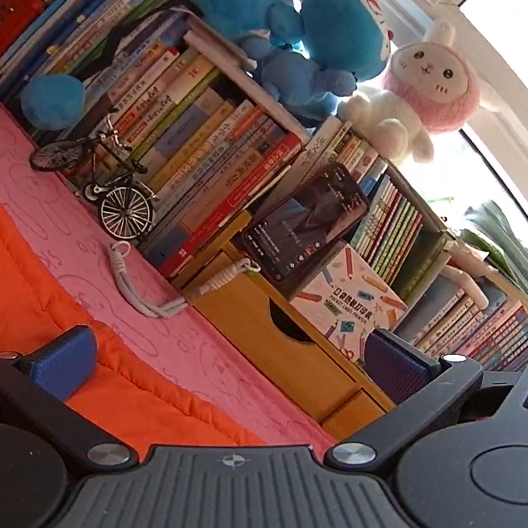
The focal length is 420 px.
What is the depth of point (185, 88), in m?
0.493
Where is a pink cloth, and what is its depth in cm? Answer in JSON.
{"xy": [185, 348], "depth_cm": 38.9}
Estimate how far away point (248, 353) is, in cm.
47.2
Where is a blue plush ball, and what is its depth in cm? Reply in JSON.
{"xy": [52, 102], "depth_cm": 43.2}
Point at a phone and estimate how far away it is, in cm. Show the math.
Position in the image: (327, 205)
Edges: (287, 198), (326, 248)
Apparent size = √((326 - 287)² + (248 - 198)²) = 63 px
True size ≈ 7.7 cm
Distance = focal length × true size / apparent size = 420 × 7.7 / 63 = 51.3 cm
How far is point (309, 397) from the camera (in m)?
0.475
